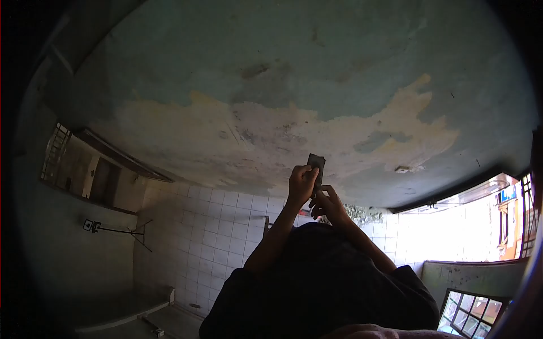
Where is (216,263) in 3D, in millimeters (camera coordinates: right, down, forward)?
(-852, 1283, 2037)

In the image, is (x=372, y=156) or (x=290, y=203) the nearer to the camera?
(x=290, y=203)

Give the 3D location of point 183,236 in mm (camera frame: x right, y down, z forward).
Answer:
(-1462, 1023, 2250)

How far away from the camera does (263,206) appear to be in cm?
225.7

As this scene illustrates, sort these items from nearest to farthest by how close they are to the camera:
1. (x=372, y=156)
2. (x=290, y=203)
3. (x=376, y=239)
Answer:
1. (x=290, y=203)
2. (x=372, y=156)
3. (x=376, y=239)

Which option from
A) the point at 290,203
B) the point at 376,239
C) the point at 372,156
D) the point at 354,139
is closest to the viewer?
the point at 290,203

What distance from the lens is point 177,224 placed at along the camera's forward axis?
7.560ft

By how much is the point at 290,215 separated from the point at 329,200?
119mm

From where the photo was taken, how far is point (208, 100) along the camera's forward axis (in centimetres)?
60.3

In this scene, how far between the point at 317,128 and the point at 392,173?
0.706 m

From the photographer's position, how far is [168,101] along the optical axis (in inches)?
24.04

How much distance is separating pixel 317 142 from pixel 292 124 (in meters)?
0.178

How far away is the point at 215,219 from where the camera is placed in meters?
2.305

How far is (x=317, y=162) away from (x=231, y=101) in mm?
382

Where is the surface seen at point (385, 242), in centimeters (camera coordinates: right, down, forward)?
(145.8, 99.6, 189.9)

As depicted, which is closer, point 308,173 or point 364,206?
point 308,173

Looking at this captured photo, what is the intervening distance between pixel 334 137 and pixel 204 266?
7.813 ft

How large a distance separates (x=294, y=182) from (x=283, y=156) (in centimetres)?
52.6

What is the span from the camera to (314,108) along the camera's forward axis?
1.898 feet

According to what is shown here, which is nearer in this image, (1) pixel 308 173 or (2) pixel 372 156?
(1) pixel 308 173

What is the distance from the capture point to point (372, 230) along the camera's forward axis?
199.2 centimetres

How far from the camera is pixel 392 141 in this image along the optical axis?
2.149ft

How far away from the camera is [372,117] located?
0.547m
